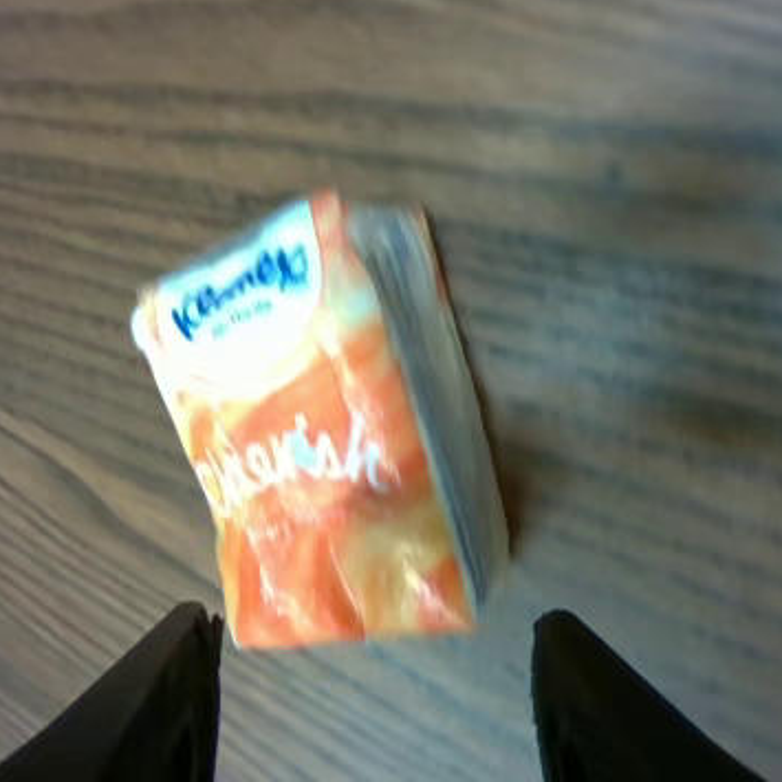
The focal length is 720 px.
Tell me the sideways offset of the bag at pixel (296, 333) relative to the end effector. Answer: left 1.6 cm
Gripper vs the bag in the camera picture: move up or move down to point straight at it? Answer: up
